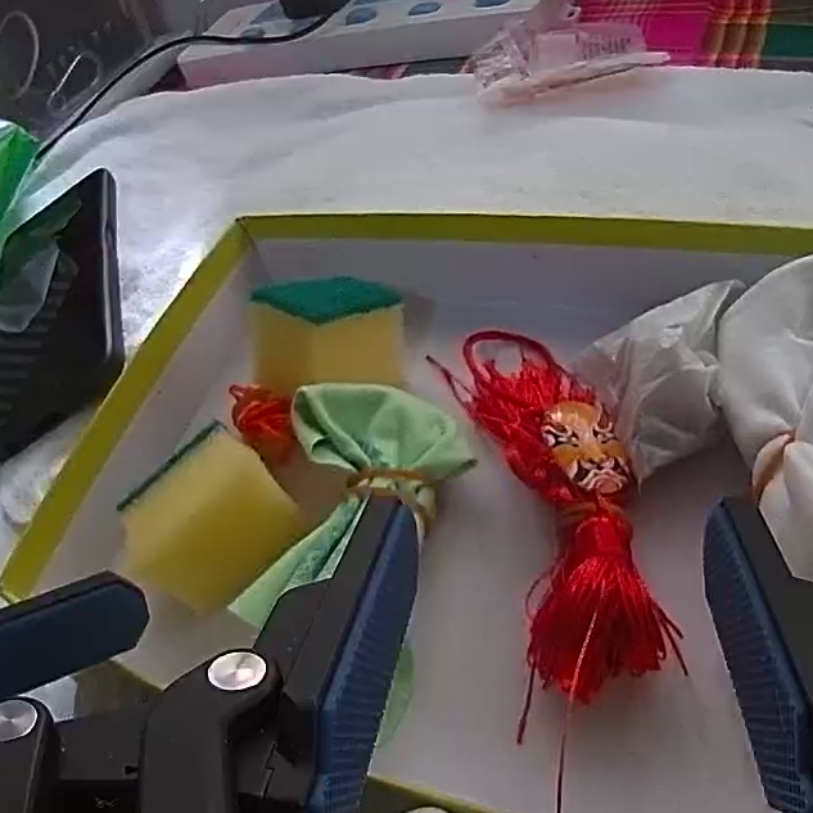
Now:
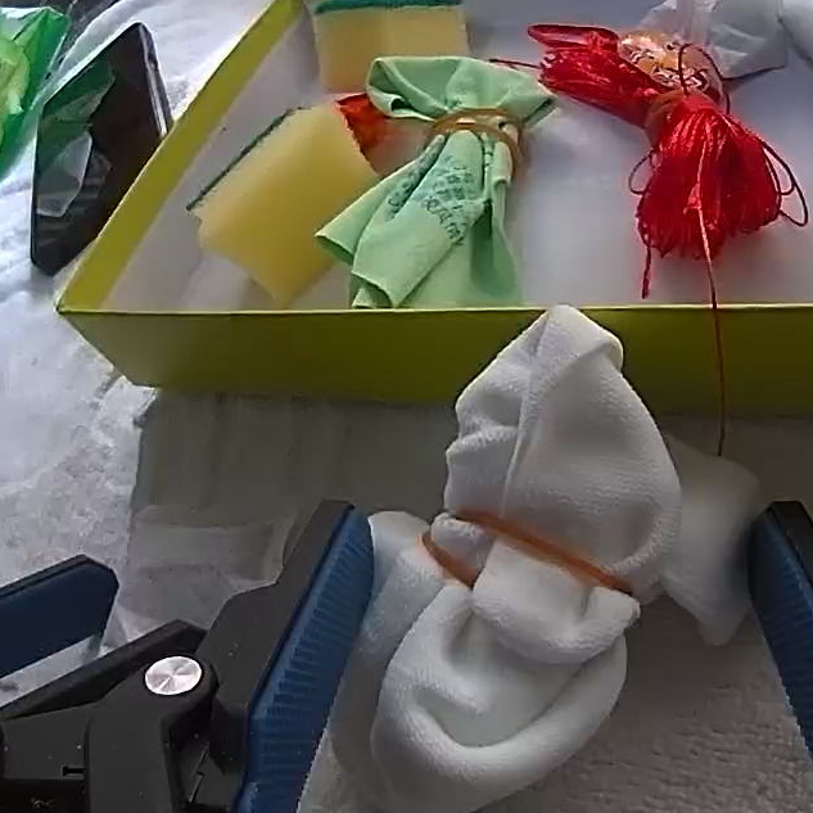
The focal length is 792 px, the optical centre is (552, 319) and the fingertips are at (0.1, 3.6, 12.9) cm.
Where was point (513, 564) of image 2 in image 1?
out of view
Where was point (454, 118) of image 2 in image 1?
[371, 477]
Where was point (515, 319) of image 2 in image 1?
[397, 794]
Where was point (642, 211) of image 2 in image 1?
[533, 633]
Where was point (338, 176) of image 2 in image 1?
[256, 517]
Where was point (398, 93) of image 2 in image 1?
[321, 432]
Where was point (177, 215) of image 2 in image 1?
[107, 502]
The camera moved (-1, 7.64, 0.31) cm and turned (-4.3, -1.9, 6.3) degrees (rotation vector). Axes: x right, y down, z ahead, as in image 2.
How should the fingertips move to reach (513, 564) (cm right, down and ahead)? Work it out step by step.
Match in image 1: out of view, so can't triangulate
Depth by eye ~ 10.5 cm
Right of the camera ~ -0.5 cm
Down from the camera ~ 3.4 cm
From the fingertips = (right, down, depth) - fingertips = (-0.5, 3.4, 10.5) - (0.1, 3.6, 12.9) = (-0.6, -0.2, -2.4) cm
Between the fingers? yes
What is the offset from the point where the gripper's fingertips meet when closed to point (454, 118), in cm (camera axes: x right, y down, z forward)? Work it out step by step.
Match in image 1: (371, 477)
Lens distortion: small
Without the rotation = (371, 477) rotated by (4.3, 1.9, -6.3) degrees = (415, 432)
Disparity in y = 432 - 118 = 314 px
Pixels from centre = 432 - 319 = 113 px
Depth = (focal length * move down - pixels from centre * move ahead) / disparity = (792 * 7.64 - 113 * 0.31) / 314 = (6050.88 - 35.03) / 314 = 6015.85 / 314 = 19.2 cm
Right of the camera = (x - centre x) * depth / focal length = (454 - 552) * 19.2 / 792 = -2.4 cm
Down from the camera = (y - centre y) * depth / focal length = (118 - 319) * 19.2 / 792 = -4.9 cm
From the fingertips = (right, down, depth) - fingertips = (-2.4, -4.9, 19.2) - (0.1, 3.6, 12.9) = (-2.5, -8.5, 6.3) cm
Between the fingers? no
